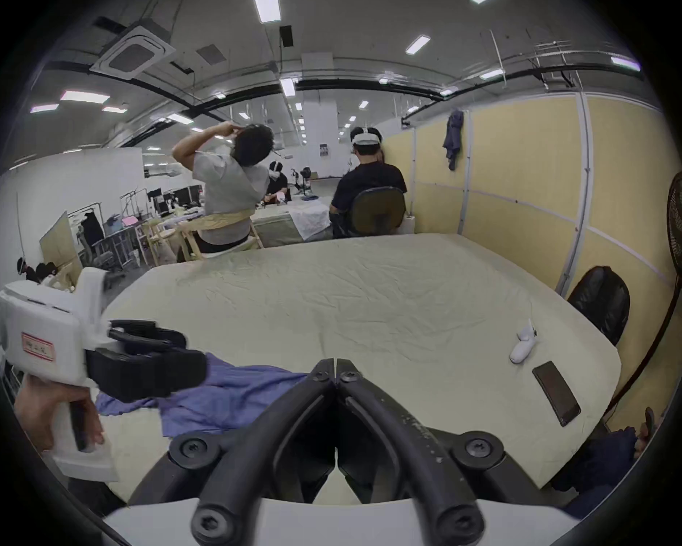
Which of pixel (x=167, y=250) or pixel (x=453, y=221) is the shorter distance from the camera?
Answer:
Pixel (x=453, y=221)
Where along the depth axis is pixel (x=450, y=145), counting from the camera? Report lengths in cm.
Answer:
Roughly 133 cm
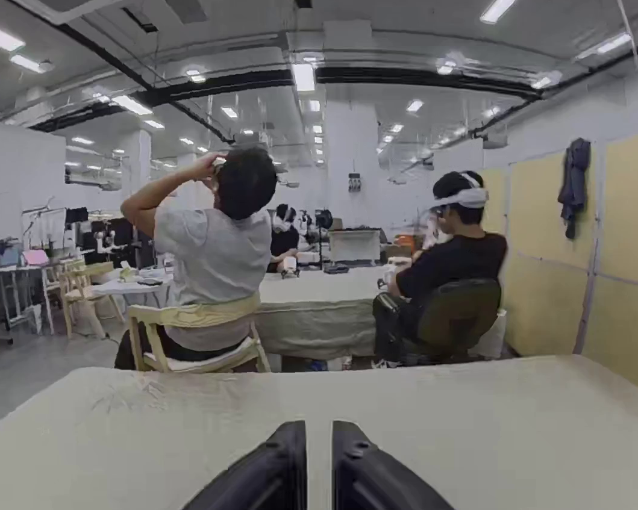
Which of pixel (x=278, y=152) or pixel (x=573, y=256) is the shorter distance from the camera?
Answer:
Pixel (x=573, y=256)
Where along the depth axis is pixel (x=266, y=418), counting from the camera? Report lengths in cm.
Answer:
Roughly 82 cm
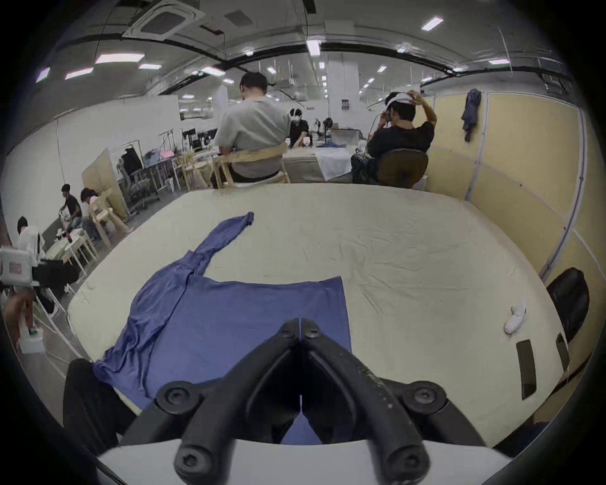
Which of pixel (x=374, y=109) or pixel (x=386, y=330) is the shorter distance from the camera?
Answer:
Pixel (x=386, y=330)
Where along the depth axis is pixel (x=248, y=133), counting from the camera? Report lengths in cm.
Answer:
Roughly 90 cm
